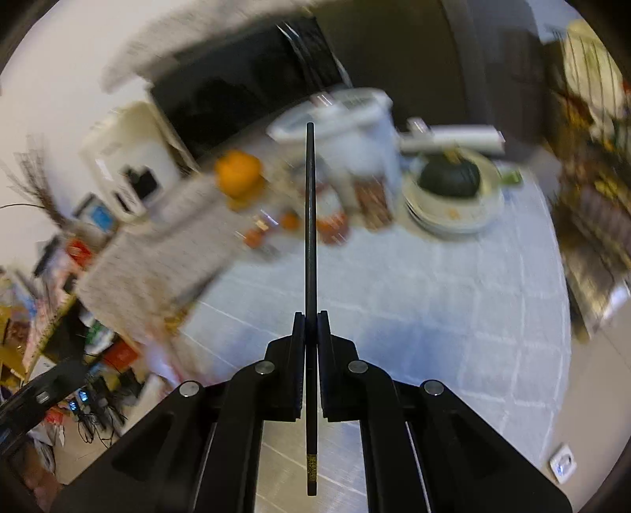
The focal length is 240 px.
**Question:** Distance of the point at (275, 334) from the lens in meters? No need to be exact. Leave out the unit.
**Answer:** 0.34

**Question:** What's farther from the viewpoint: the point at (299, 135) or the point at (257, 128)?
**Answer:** point at (257, 128)

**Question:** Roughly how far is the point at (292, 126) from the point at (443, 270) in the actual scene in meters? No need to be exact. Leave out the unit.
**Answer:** 0.35

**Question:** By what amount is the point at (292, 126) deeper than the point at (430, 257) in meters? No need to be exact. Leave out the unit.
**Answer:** 0.07

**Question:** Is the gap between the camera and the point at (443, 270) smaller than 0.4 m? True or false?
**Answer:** true

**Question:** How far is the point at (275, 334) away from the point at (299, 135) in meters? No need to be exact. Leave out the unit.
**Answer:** 0.30

